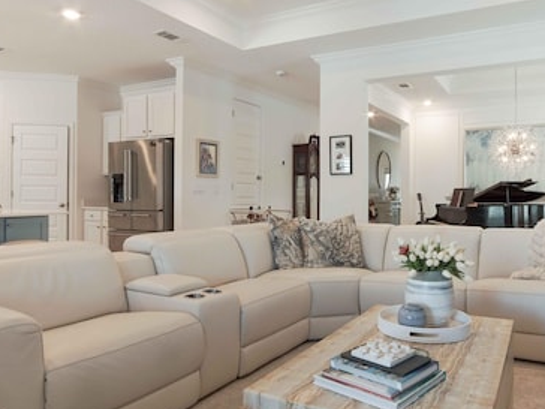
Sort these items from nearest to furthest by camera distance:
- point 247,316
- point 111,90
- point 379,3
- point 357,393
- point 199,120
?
1. point 357,393
2. point 247,316
3. point 379,3
4. point 199,120
5. point 111,90

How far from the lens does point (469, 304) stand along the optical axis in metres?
3.00

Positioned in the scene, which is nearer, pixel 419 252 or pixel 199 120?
pixel 419 252

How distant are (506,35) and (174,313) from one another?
3.74 metres

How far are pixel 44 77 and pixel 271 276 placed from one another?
4.64 meters

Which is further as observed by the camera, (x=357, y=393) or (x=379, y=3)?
(x=379, y=3)

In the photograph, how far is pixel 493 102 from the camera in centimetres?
729

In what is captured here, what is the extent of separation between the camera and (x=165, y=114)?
5.71 meters

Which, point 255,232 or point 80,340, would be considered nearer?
point 80,340

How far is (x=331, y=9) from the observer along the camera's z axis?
427cm

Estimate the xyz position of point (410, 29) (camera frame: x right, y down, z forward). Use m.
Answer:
(1.27, -1.61, 4.13)

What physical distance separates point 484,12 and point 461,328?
2893 mm

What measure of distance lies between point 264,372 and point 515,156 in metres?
5.85

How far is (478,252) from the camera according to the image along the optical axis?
11.6 ft

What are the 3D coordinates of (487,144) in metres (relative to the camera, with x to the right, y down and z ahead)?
(3.56, -0.99, 7.41)

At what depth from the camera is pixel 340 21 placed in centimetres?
425

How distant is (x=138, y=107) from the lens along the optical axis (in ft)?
19.6

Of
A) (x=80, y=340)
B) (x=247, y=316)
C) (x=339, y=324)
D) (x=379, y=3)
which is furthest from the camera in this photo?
(x=379, y=3)

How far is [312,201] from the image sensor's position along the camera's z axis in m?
7.59

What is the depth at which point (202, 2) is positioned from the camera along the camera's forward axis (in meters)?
4.27

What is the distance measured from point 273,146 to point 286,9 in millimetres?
2791

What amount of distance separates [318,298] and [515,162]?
206 inches

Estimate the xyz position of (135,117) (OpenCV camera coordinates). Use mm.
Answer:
(-1677, -1087, 5994)
